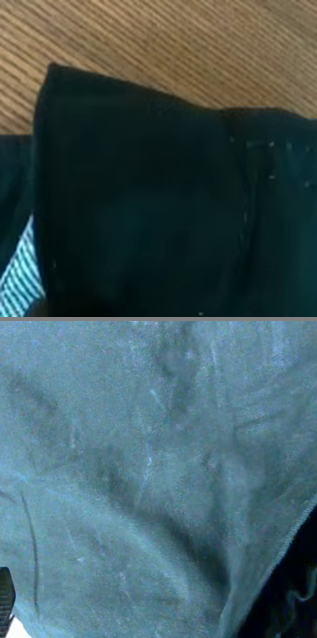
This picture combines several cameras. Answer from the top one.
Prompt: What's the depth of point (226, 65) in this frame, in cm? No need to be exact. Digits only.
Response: 23

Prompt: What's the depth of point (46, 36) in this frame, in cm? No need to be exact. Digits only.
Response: 20

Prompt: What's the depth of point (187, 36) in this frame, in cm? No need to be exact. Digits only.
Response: 22

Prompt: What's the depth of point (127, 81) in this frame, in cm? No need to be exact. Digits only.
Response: 21

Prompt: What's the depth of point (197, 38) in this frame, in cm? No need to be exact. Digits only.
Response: 23

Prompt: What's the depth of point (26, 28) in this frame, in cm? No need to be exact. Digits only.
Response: 20

